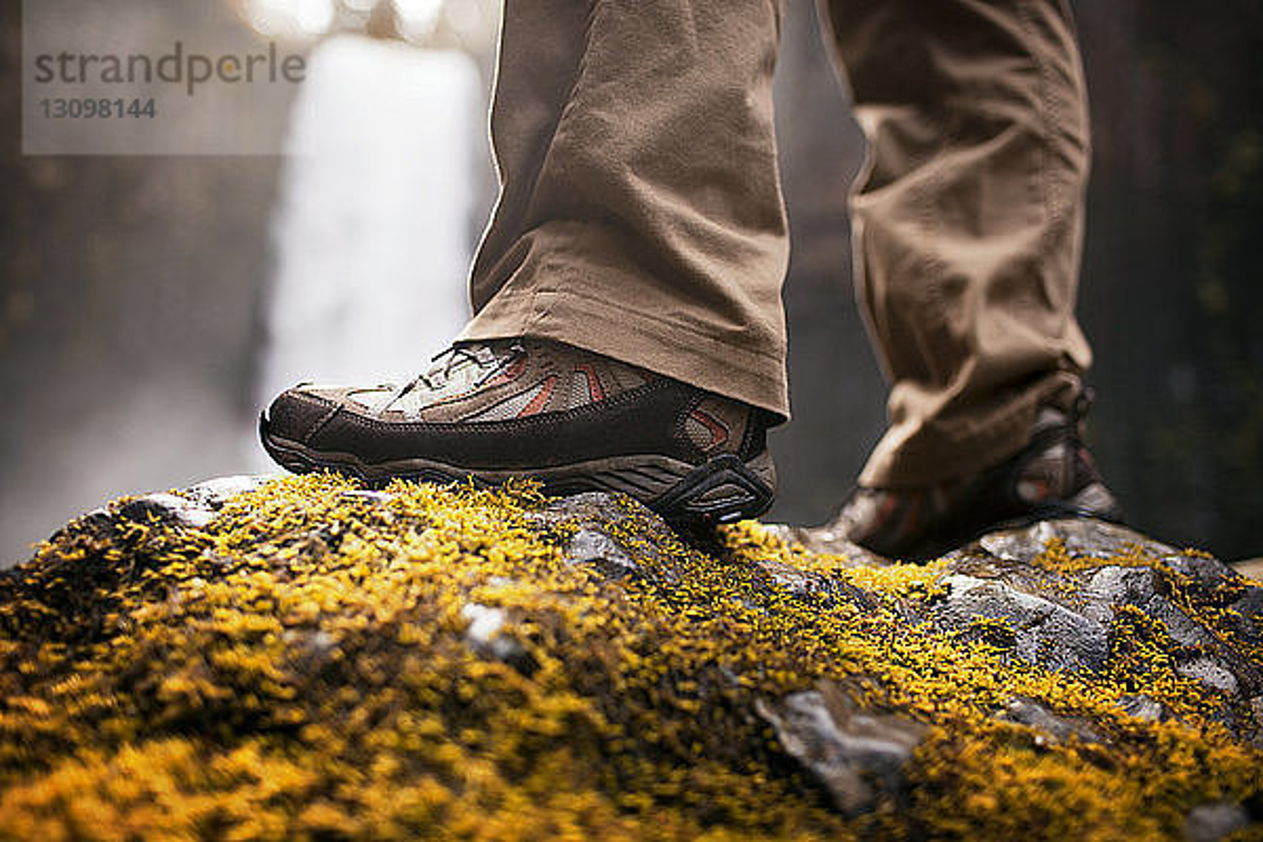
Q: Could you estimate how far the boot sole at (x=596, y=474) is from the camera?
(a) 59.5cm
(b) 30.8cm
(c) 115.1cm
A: a
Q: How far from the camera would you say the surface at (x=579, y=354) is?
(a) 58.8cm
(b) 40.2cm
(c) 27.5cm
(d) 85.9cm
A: a
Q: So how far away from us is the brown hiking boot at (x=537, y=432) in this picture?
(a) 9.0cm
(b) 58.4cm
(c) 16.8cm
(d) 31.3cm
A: b
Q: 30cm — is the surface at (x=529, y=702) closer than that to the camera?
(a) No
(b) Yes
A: a
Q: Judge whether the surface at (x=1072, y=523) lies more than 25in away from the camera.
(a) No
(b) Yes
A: b
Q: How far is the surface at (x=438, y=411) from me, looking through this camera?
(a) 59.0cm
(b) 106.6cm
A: a
